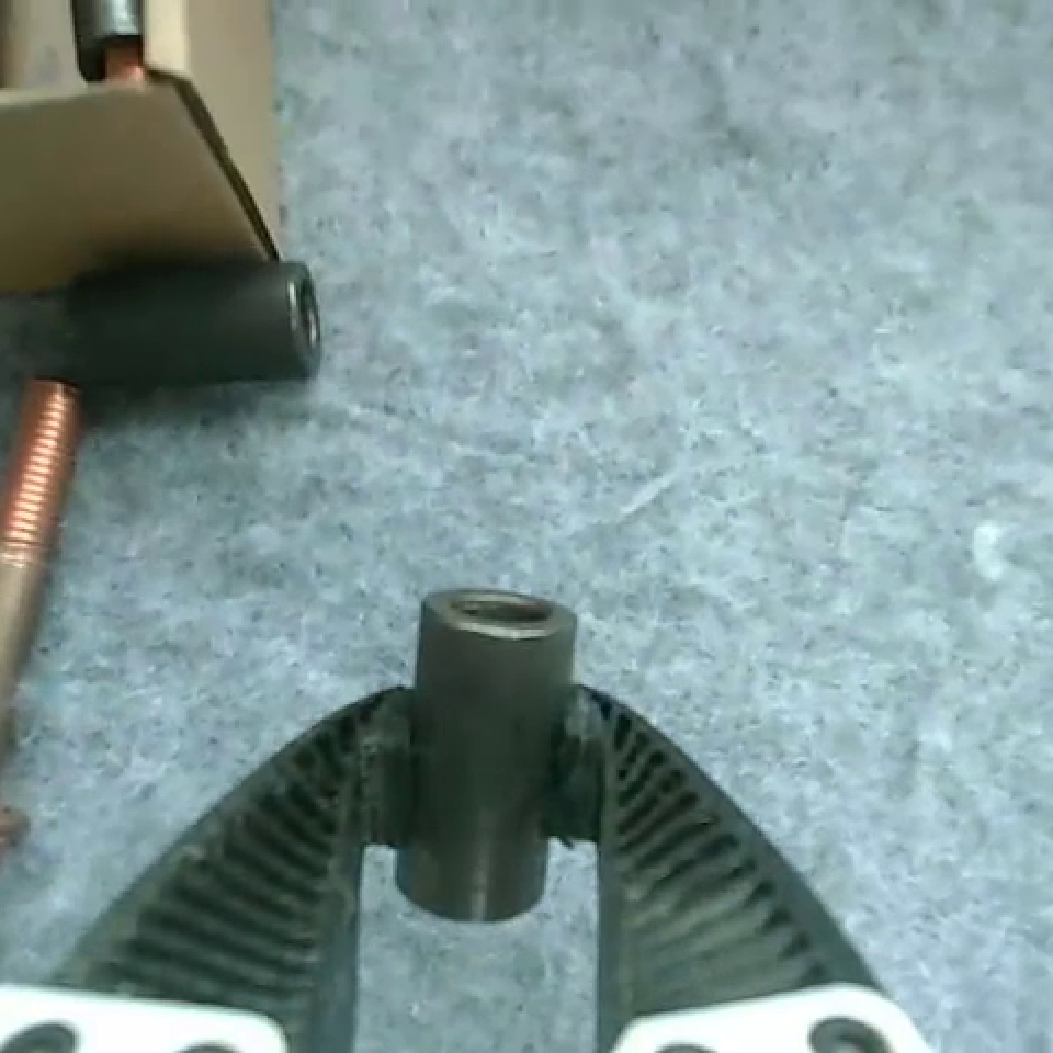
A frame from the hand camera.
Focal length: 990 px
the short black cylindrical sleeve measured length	3.7 cm
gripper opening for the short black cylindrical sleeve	1.6 cm
